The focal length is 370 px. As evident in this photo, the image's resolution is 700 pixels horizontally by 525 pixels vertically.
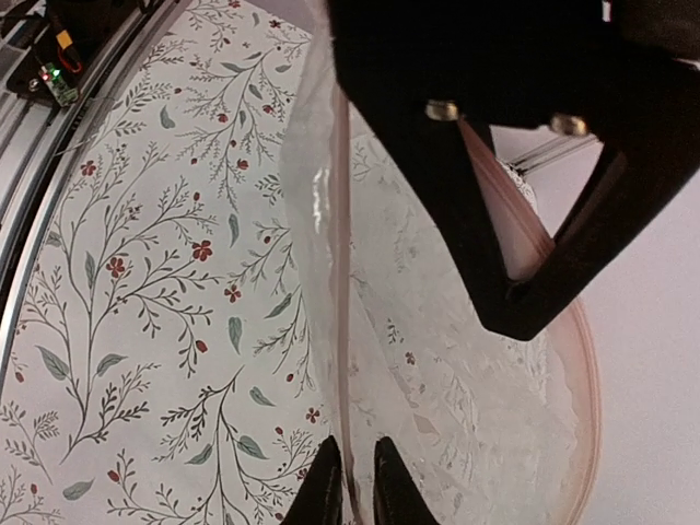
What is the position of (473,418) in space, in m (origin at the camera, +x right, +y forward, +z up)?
(0.159, 0.442, -0.208)

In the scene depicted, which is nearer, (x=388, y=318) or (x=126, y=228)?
(x=126, y=228)

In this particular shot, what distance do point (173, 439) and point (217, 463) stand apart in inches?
1.64

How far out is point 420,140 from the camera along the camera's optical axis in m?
0.065

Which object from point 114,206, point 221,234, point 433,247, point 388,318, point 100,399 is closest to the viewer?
point 100,399

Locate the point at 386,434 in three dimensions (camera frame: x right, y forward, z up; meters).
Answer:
(0.037, 0.366, -0.186)

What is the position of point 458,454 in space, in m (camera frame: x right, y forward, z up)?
(0.135, 0.415, -0.246)

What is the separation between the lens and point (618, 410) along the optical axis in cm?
44.0

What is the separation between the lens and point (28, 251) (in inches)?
8.58

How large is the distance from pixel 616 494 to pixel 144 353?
0.643 metres

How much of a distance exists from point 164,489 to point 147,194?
247 mm

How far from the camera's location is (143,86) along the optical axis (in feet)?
1.000

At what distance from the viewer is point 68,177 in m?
0.249

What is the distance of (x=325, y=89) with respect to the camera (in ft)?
1.436

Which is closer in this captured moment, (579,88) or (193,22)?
(579,88)

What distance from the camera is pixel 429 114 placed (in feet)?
0.197

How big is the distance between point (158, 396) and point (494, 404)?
0.428 m

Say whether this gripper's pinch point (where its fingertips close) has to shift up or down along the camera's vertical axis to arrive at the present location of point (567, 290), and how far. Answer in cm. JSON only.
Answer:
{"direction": "up", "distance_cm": 4.6}

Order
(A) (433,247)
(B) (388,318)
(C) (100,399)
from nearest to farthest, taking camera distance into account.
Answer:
(C) (100,399) < (B) (388,318) < (A) (433,247)

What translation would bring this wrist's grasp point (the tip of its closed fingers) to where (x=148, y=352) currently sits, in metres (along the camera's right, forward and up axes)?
(-0.162, 0.164, -0.021)

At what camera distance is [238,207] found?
0.336m

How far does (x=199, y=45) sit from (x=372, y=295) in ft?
1.143

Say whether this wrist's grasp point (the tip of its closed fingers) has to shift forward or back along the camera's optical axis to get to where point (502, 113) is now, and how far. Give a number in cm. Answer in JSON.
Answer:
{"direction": "back", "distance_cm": 4.3}

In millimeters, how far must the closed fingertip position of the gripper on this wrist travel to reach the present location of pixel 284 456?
244

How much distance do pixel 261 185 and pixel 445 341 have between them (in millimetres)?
285

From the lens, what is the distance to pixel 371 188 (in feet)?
1.441
